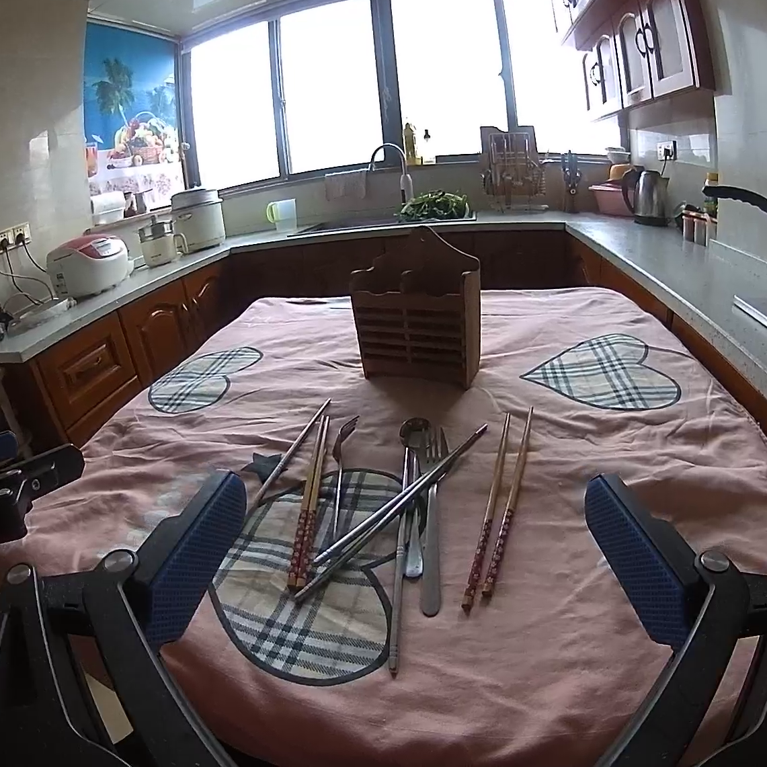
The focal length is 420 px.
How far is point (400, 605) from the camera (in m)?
0.24
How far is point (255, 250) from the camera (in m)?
1.67
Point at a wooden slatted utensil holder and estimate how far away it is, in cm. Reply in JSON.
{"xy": [417, 304], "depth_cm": 47.4}
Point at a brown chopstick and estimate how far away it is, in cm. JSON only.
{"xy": [521, 456], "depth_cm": 35.6}
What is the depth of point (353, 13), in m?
1.79
